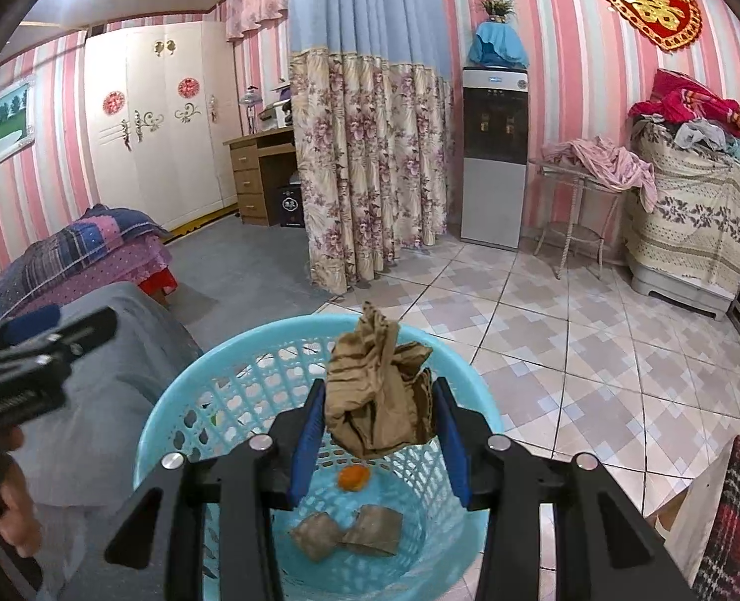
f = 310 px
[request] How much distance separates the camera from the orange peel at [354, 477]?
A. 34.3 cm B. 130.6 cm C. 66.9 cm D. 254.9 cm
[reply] A
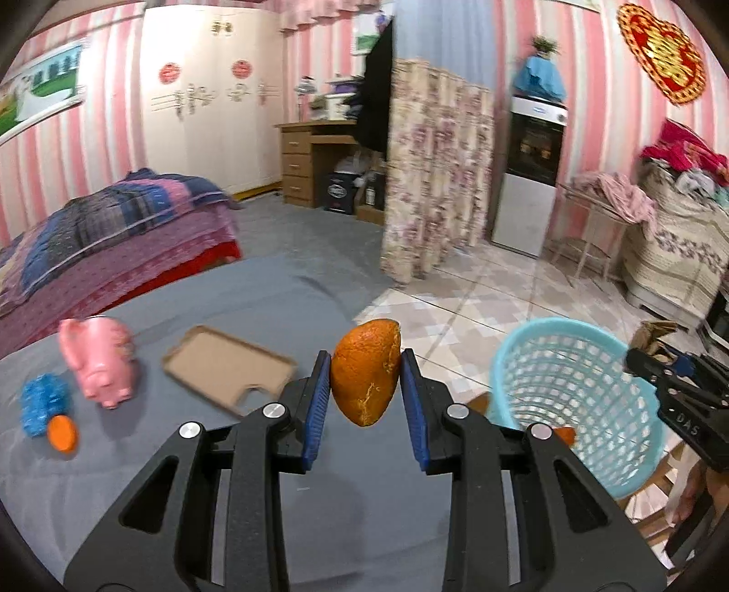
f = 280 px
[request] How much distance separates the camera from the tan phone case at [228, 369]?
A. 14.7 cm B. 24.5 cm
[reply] B
